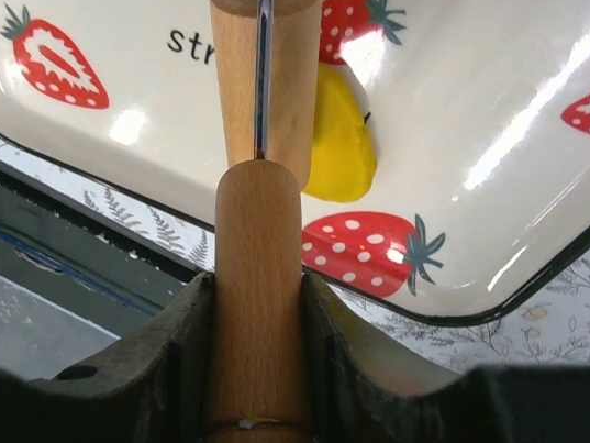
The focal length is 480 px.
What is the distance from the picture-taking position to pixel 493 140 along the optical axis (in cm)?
23.2

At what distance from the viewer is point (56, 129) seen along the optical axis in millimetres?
284

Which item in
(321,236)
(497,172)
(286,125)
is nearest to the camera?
(286,125)

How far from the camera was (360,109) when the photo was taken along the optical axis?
23.6cm

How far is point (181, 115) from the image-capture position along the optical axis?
0.855ft

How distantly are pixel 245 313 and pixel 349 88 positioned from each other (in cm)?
14.4

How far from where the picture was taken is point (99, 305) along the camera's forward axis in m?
0.403

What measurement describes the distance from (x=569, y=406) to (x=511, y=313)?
0.992 ft

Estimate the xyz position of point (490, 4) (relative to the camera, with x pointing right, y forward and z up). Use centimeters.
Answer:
(7.8, 19.5, 8.7)

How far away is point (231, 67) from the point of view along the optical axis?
170 millimetres

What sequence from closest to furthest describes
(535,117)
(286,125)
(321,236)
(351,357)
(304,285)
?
(351,357)
(304,285)
(286,125)
(535,117)
(321,236)

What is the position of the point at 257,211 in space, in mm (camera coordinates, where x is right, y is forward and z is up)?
(-11, 143, 3)

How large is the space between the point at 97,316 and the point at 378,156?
11.82 inches

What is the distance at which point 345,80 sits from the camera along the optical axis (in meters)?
0.228

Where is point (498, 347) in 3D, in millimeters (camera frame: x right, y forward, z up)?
(137, 331, -86)

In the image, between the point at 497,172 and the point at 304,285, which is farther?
the point at 497,172

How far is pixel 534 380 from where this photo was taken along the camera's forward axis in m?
0.034

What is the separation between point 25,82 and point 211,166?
12.0 centimetres

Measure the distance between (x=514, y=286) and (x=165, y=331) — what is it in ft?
0.788

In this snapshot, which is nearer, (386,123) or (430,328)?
(386,123)

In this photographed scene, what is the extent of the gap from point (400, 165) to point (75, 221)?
0.242m

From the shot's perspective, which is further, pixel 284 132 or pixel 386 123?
pixel 386 123

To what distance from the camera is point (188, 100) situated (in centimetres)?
25.4
